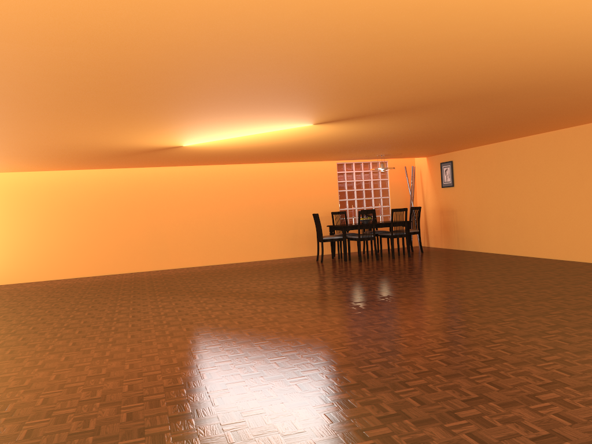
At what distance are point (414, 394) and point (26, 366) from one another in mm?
2468

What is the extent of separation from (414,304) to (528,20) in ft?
8.82

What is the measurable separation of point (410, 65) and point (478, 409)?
1.92 m

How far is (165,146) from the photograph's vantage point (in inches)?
233

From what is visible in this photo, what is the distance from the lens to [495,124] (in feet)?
18.9

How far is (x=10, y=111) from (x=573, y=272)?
567 cm

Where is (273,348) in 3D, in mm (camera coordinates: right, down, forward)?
(-150, 833, 3366)

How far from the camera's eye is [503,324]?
3.63 metres

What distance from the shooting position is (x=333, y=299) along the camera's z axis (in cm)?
502

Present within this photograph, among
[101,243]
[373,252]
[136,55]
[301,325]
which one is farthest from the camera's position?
[373,252]

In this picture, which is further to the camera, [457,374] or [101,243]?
[101,243]

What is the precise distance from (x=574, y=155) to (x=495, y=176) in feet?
5.03

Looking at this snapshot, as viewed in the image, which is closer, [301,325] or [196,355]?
[196,355]

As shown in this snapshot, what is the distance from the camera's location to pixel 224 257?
9.06 metres

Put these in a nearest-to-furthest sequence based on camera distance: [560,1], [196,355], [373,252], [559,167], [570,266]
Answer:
[560,1], [196,355], [570,266], [559,167], [373,252]

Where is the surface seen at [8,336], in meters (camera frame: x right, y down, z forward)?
(-2.39, 0.95, 4.27)

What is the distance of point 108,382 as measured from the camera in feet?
9.47

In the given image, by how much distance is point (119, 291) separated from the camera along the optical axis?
652 cm

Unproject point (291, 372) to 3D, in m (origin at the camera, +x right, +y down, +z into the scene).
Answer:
(-0.03, 0.84, 2.87)

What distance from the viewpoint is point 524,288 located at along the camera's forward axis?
496 cm

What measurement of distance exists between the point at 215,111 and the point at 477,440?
9.88 feet

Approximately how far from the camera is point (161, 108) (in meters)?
3.82
